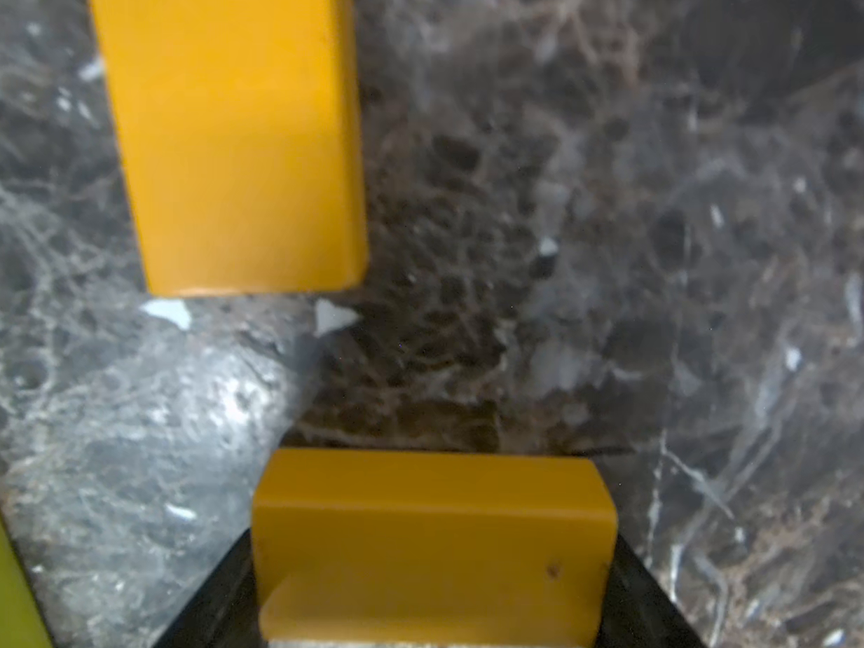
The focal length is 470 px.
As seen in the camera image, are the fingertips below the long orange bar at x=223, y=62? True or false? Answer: true
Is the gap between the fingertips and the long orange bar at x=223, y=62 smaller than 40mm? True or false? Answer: false
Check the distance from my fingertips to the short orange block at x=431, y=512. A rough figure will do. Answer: 0.02m
